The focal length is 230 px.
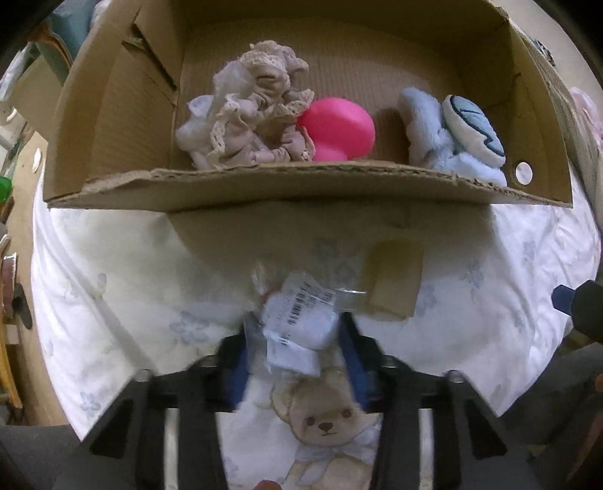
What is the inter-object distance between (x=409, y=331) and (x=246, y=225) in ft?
0.385

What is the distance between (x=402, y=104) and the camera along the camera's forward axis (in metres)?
0.123

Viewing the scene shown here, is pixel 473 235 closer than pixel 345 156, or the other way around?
pixel 345 156

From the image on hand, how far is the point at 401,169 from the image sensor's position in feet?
0.161

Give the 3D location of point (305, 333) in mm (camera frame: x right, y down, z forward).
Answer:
(3, 38, 111)

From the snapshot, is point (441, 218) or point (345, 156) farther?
point (441, 218)

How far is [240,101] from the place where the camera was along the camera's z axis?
78 millimetres

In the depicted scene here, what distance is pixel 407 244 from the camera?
0.448ft

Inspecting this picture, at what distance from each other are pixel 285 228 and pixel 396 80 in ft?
0.523

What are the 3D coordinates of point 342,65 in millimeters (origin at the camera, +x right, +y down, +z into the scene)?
(34, -150, 135)

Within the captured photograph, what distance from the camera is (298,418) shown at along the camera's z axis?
0.108 meters

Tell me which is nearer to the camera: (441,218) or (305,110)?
(305,110)

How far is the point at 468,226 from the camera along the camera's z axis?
0.150m

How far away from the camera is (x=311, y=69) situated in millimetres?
132

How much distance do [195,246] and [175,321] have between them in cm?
4.4

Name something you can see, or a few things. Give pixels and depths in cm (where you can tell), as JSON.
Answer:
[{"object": "barcode label", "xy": [298, 323], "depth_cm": 11.1}, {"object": "pink soft toy", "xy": [339, 128], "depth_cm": 10.3}, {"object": "light blue plush", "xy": [451, 140], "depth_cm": 11.6}, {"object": "cardboard box", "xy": [301, 192]}, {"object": "beige lace scrunchie", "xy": [256, 110]}]

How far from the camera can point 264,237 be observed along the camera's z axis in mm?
129

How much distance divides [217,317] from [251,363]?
0.101 ft
